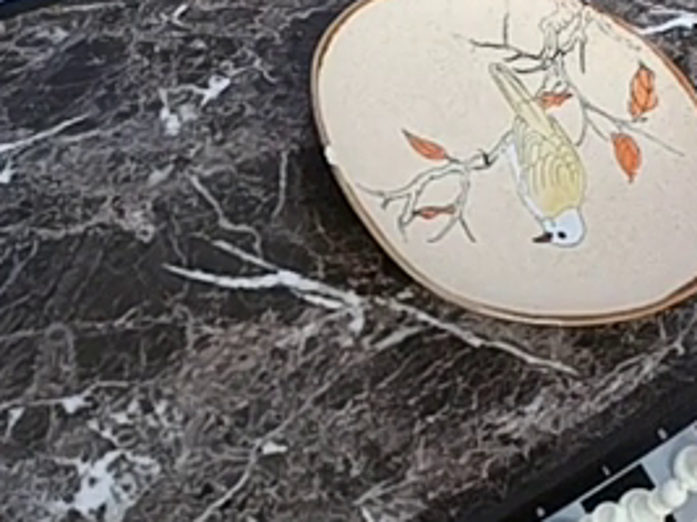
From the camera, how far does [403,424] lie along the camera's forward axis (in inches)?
13.27

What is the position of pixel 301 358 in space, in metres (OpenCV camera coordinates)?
(-0.018, 0.038, 0.345)

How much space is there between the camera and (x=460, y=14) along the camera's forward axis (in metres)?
0.437

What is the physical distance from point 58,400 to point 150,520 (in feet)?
0.191

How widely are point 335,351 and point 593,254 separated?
0.121m

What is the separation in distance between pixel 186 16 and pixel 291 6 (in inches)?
2.11

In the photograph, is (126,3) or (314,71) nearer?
(314,71)

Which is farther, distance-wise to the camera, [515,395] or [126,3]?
[126,3]

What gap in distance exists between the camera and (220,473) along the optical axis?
1.033 ft

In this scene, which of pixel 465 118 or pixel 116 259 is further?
pixel 465 118

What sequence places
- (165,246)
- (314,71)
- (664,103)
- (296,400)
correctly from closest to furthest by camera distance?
1. (296,400)
2. (165,246)
3. (314,71)
4. (664,103)

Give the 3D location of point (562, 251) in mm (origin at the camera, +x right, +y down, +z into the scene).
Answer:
(92, -5, 378)

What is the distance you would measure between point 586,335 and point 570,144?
0.308ft

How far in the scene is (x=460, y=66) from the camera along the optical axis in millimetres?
425

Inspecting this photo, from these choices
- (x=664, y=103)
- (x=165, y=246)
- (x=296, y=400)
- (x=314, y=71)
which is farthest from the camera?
(x=664, y=103)

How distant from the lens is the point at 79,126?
38.7 centimetres

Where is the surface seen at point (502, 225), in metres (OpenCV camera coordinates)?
(0.066, -0.015, 0.380)

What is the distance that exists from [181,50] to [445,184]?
0.142m

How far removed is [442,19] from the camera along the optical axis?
0.433 metres

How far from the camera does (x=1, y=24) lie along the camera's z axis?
41.4 cm

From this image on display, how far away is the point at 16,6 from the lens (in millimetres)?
429

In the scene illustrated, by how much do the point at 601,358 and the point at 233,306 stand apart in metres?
0.154

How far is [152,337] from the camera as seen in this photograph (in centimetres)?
33.9
